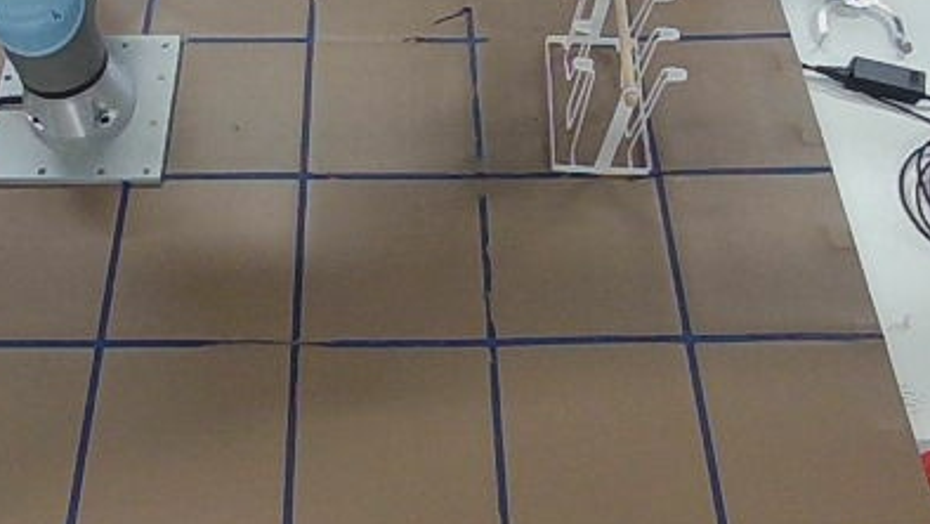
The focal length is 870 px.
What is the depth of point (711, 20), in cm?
130.7
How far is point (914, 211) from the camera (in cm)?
122.9
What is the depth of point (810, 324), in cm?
106.4
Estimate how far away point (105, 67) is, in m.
1.14
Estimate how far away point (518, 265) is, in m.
1.11
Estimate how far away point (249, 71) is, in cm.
127.0
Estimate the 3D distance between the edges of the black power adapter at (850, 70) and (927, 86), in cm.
11.2
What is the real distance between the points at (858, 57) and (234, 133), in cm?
96.0
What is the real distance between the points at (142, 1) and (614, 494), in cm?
97.0
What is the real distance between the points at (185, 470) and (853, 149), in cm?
103.8
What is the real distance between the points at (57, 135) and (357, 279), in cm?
46.0
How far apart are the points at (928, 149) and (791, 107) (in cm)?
23.1
